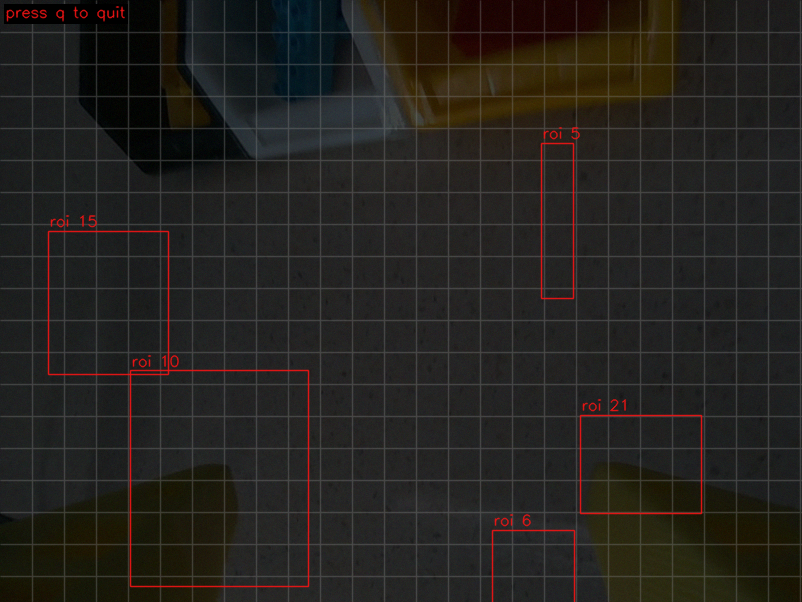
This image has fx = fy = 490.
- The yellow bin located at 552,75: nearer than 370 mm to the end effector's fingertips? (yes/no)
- yes
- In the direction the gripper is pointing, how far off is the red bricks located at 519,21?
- approximately 194 mm
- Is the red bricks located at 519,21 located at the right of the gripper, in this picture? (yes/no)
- yes
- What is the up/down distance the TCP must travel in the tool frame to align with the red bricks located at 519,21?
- up by 91 mm
